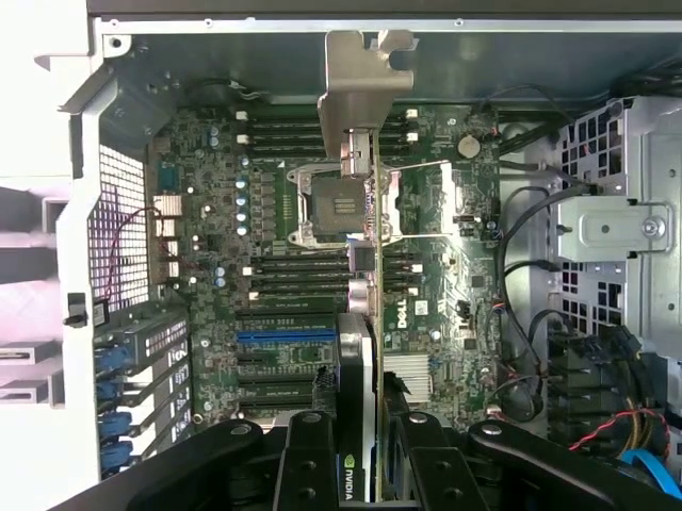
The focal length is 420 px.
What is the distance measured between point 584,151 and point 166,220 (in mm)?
360

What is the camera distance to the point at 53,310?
0.388 metres

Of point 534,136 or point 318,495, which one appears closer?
point 318,495

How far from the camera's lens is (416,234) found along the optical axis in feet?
1.254

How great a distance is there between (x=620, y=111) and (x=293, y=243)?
27.9cm

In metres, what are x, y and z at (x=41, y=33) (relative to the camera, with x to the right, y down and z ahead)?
(-0.160, -0.122, 0.222)

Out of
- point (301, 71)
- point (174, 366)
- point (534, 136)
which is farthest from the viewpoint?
point (534, 136)

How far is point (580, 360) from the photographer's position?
1.042ft

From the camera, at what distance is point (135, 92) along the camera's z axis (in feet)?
0.873

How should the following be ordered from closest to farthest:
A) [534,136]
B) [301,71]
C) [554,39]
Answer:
1. [554,39]
2. [301,71]
3. [534,136]

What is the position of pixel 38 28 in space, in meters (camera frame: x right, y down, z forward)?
(-0.161, -0.124, 0.222)

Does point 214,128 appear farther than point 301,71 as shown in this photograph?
Yes

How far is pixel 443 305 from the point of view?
38.6 centimetres

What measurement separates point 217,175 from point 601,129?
324 millimetres

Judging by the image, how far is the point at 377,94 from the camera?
12.9 centimetres

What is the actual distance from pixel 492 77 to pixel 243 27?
19.6 cm

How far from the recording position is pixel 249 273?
0.361 metres

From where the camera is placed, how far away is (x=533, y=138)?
1.290 feet

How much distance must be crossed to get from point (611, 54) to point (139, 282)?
374 mm

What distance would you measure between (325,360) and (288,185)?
16.2cm

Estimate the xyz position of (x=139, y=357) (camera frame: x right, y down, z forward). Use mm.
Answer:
(-132, 64, 274)

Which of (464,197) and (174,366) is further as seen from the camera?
(464,197)

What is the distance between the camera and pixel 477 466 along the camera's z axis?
9.5 centimetres
